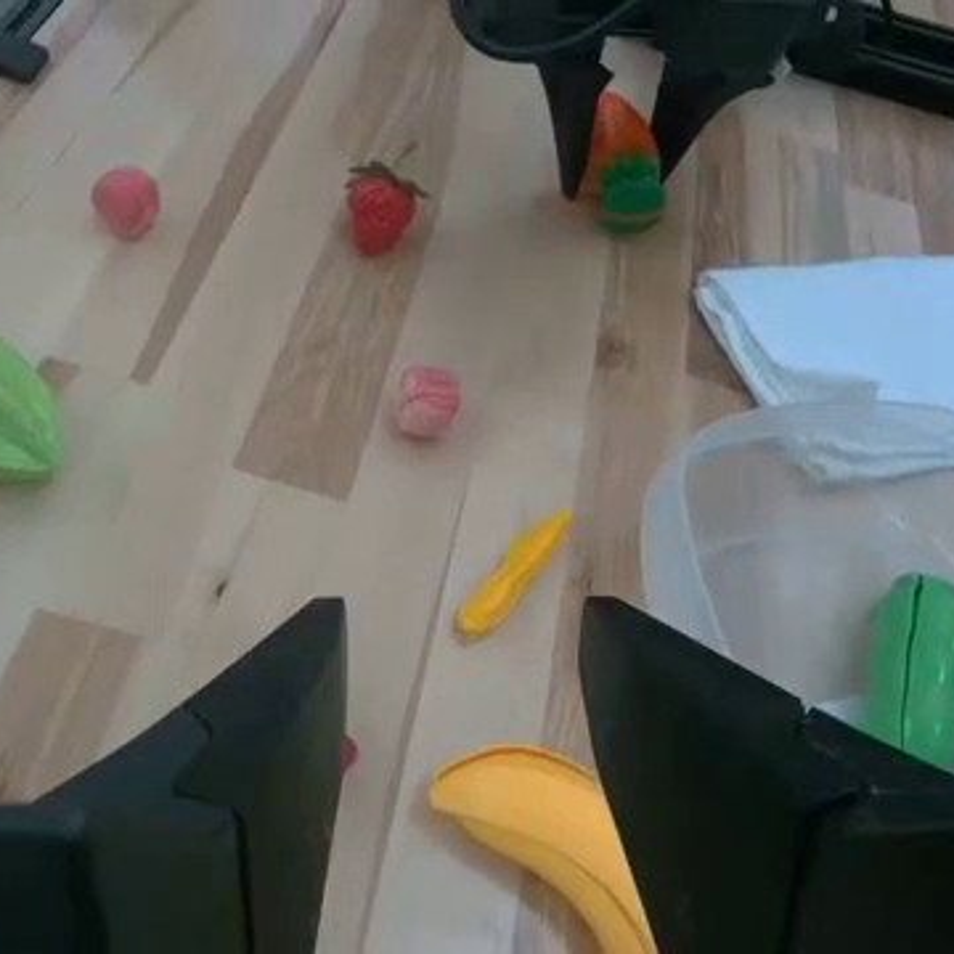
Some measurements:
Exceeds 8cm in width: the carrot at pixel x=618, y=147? no
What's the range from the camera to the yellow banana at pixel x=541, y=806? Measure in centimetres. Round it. about 26cm
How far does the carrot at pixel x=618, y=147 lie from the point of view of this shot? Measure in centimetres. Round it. about 43cm
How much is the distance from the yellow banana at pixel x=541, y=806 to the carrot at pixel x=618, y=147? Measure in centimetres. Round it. about 32cm
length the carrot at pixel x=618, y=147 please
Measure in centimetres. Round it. about 6cm
